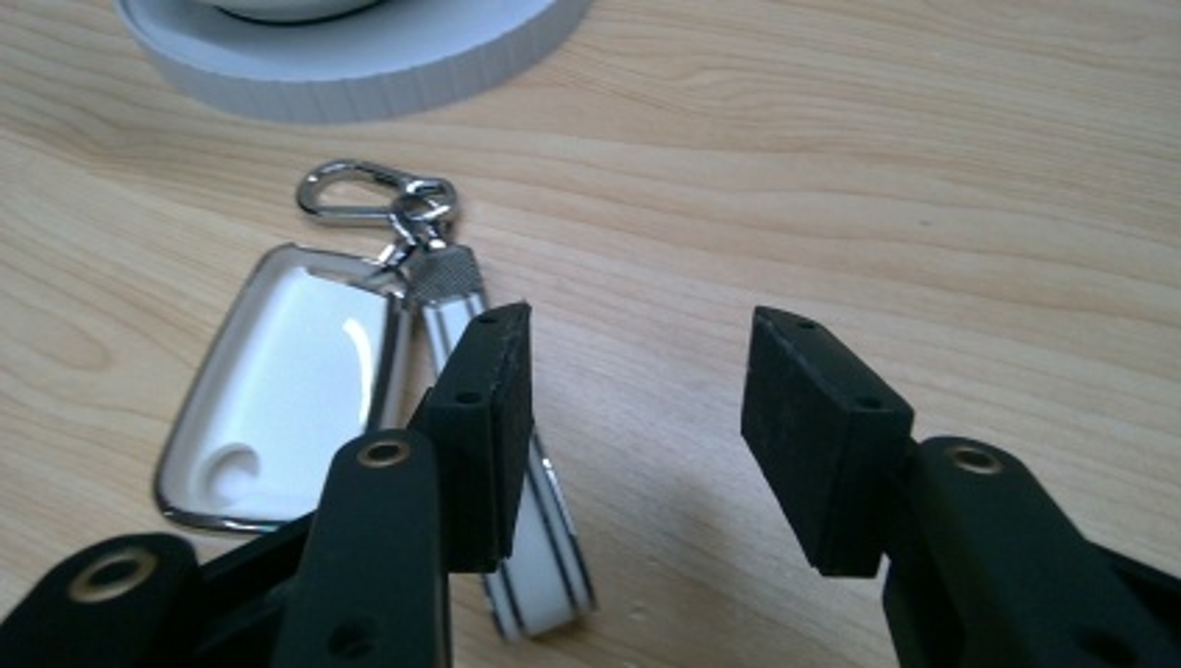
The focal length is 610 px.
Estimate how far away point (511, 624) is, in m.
0.098
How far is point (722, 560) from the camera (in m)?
0.118
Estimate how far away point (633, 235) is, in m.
0.162
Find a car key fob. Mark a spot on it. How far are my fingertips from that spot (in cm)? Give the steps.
Where the fingertips would meet: at (637, 368), depth ~ 11.2 cm
Car key fob: at (302, 377), depth ~ 13.8 cm
Forward = object depth - fingertip depth = 13.8 - 11.2 = 2.6 cm
Right of the fingertips ~ -7.5 cm
Down from the fingertips ~ 0.3 cm
Total distance = sqrt(forward**2 + right**2 + down**2) = sqrt(2.6**2 + (-7.5)**2 + 0.3**2) = 7.9 cm
